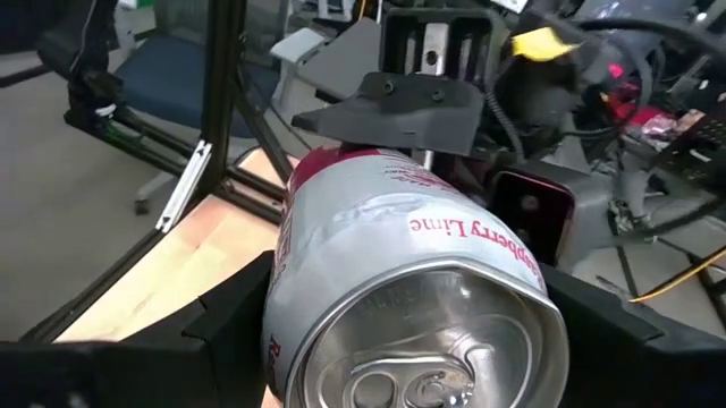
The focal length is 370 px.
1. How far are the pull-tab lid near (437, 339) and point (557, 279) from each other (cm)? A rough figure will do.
Approx. 3 centimeters
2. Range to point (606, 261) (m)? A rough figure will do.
Approx. 2.48 meters
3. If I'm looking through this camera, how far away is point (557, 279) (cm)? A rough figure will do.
Approx. 9 centimeters
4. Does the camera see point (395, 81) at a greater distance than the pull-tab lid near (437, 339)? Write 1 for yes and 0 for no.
1
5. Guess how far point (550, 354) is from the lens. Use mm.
Approx. 79 millimeters
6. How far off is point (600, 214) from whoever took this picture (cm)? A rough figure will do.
Approx. 17 centimeters
